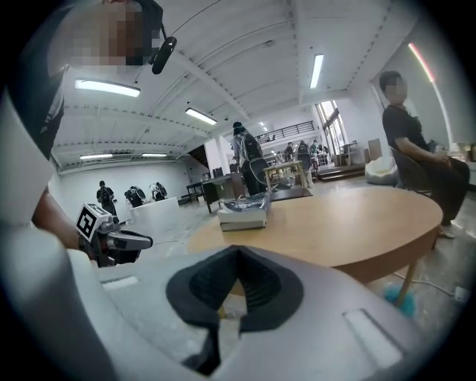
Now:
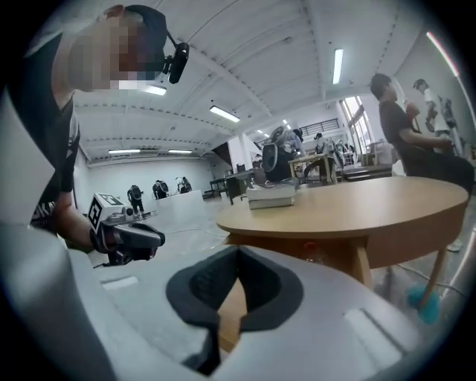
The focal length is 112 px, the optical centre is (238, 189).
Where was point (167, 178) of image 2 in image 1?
[142, 183]
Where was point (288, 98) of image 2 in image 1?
[265, 102]
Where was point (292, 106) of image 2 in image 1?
[269, 109]
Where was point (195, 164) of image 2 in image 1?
[171, 167]
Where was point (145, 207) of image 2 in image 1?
[119, 217]
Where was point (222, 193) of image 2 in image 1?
[200, 198]
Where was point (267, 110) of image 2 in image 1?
[244, 113]
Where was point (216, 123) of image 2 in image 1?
[192, 126]
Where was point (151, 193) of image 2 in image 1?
[125, 200]
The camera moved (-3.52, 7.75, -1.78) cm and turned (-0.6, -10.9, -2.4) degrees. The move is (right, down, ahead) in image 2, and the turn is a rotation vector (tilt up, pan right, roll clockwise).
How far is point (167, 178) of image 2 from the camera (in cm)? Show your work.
Same point in image 1: (142, 183)
Lens distortion: too large to triangulate
Depth by eye ≈ 488.5 cm
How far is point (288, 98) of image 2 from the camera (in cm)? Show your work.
Same point in image 1: (265, 102)
Lens distortion: too large to triangulate
Depth by eye ≈ 289.1 cm
